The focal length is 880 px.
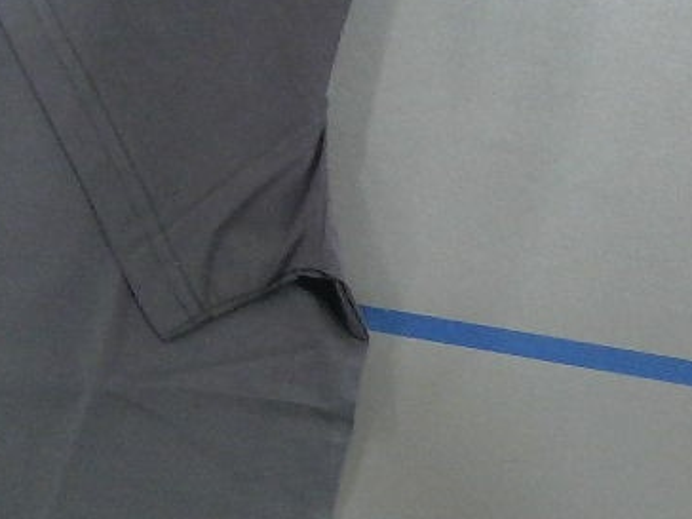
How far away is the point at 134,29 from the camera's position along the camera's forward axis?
360mm

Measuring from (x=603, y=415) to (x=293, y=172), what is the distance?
15.6 centimetres

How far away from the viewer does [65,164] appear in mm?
364

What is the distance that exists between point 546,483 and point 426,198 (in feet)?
0.40

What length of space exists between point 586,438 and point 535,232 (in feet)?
0.27

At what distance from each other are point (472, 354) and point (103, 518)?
0.16 metres

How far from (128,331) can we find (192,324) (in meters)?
0.03

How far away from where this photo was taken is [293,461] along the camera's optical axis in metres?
0.36

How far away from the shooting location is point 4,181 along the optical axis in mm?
367

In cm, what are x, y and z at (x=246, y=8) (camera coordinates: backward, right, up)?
(-35.6, -4.1, 10.3)

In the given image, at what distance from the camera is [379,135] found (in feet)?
1.16

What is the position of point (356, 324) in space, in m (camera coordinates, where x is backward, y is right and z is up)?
(-0.351, 0.004, -0.026)

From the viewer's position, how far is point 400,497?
0.36 metres

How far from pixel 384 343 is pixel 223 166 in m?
0.10

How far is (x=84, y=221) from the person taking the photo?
363 mm

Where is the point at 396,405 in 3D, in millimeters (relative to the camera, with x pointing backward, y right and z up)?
(-356, 20, -59)

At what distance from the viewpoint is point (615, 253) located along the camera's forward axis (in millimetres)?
347

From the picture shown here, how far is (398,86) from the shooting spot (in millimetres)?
354
